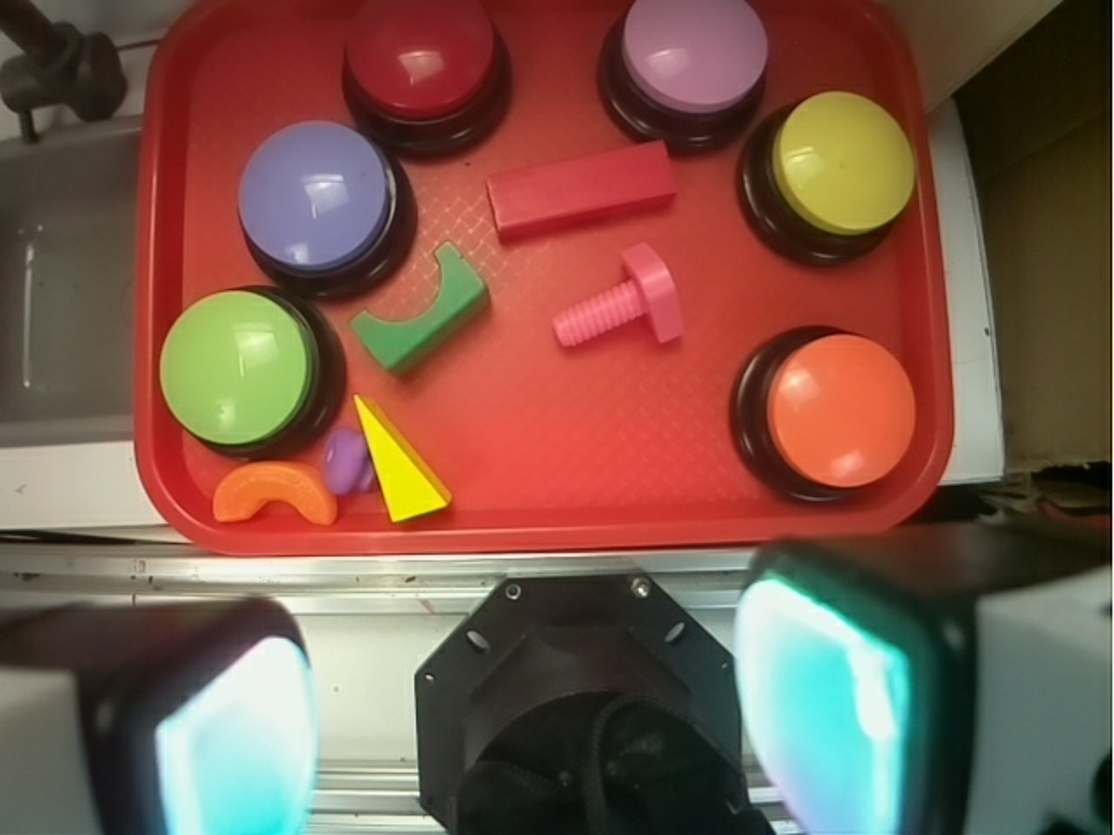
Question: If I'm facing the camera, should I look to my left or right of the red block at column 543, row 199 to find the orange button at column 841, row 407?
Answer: left

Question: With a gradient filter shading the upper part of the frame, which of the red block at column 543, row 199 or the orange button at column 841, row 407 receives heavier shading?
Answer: the red block

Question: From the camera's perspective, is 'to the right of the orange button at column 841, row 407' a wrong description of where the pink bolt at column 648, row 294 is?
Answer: yes

